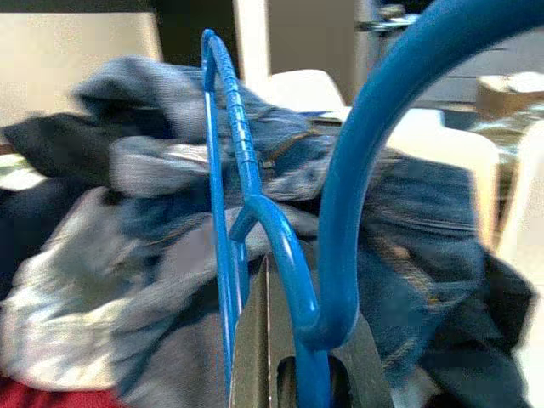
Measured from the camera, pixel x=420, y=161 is 22.9 centimetres away.
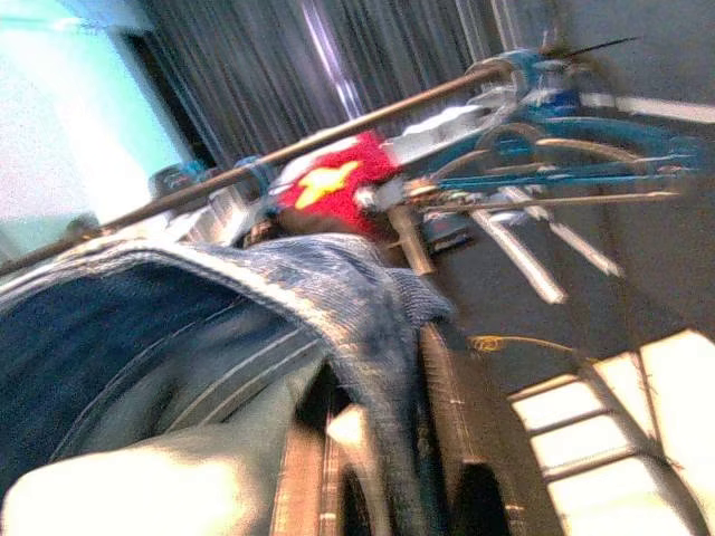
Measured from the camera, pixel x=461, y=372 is 7.7 centimetres away.
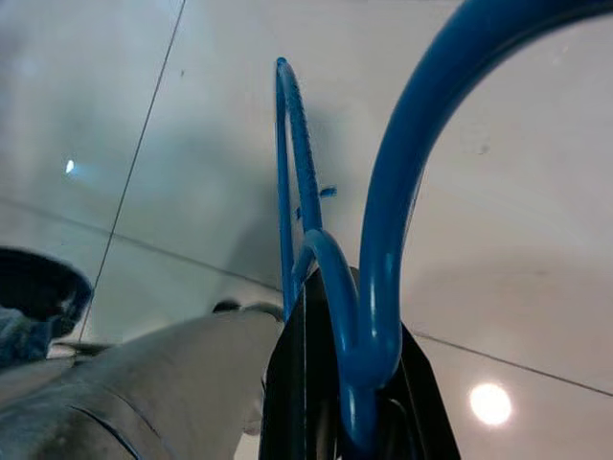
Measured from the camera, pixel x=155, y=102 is 80.2 centimetres away.
